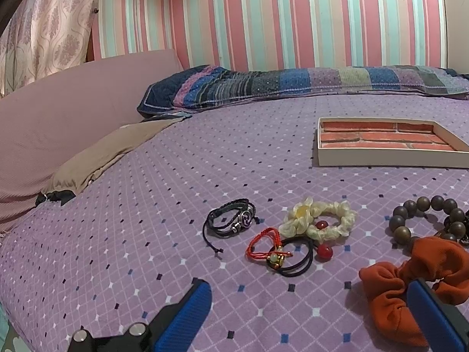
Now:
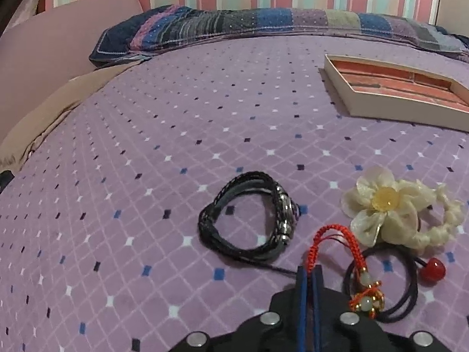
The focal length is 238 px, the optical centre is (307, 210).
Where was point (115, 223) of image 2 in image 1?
[161, 225]
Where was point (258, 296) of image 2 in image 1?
[225, 256]
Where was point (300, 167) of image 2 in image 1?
[270, 200]
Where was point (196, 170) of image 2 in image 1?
[212, 201]
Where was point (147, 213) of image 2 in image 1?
[181, 221]
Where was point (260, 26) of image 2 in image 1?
[283, 88]
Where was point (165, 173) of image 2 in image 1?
[194, 202]
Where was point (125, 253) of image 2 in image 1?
[165, 238]
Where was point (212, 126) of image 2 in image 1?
[227, 176]
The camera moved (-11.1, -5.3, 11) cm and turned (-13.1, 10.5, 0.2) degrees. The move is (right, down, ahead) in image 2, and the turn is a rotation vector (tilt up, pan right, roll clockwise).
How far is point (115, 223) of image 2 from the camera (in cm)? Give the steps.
Same point in image 1: (161, 225)
Lens distortion: too large to triangulate
Depth by eye ~ 15.2 cm
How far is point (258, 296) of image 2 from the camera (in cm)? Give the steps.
Same point in image 1: (225, 256)
Lens distortion: too large to triangulate
Depth by eye ~ 12.9 cm
